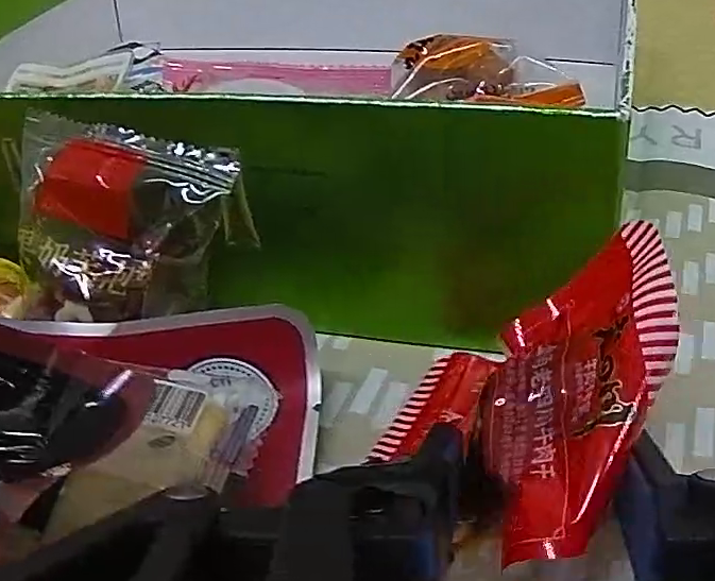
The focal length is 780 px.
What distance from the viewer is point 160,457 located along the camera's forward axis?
0.147 meters

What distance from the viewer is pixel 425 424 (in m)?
0.134

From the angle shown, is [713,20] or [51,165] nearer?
[51,165]

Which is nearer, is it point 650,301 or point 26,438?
point 650,301

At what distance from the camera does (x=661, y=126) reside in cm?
29.2

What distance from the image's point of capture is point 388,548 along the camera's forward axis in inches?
3.72

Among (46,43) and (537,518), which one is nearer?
(537,518)

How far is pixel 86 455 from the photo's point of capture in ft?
0.446

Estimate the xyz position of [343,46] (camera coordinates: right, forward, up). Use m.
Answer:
(-0.010, 0.382, 0.120)

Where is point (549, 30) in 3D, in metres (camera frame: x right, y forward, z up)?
(0.086, 0.345, 0.121)

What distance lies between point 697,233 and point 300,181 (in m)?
0.132

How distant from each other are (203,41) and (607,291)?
33.7 centimetres

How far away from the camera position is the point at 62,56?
0.377 metres

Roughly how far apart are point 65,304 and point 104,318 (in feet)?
0.043

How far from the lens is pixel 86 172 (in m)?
0.183

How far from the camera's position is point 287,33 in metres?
0.387

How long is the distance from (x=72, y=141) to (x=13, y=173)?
0.130ft
